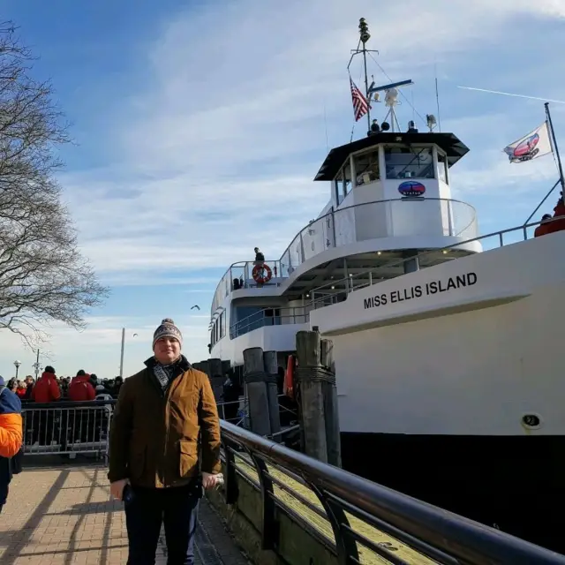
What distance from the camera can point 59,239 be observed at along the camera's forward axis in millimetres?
19406

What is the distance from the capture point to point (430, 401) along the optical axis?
26.2 ft

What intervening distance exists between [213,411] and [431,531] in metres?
1.82

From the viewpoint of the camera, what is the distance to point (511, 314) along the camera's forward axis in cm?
707

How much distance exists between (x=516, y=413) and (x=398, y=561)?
5.47 m

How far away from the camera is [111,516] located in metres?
5.30

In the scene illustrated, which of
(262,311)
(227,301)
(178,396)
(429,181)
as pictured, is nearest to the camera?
(178,396)

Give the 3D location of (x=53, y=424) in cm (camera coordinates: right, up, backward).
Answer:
(-373, -231, -919)

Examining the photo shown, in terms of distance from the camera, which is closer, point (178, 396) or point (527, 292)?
point (178, 396)

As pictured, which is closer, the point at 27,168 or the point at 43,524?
the point at 43,524

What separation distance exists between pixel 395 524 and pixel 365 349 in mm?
7729

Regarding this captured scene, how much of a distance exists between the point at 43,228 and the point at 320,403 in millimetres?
14831

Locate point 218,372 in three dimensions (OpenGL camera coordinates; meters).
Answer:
(-1.72, -2.43, -15.20)

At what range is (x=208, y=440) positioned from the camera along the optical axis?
3111 millimetres

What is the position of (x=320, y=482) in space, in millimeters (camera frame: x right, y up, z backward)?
(171, -891, -2518)

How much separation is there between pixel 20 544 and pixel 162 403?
2.49 metres

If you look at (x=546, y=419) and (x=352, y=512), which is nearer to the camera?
(x=352, y=512)

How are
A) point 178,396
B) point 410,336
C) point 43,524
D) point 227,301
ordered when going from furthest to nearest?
point 227,301 → point 410,336 → point 43,524 → point 178,396

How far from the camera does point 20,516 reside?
17.5 feet

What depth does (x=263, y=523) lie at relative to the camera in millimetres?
3867

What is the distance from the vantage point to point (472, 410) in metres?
7.36

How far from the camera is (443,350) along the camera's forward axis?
7.88 metres

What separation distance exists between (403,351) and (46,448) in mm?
5850
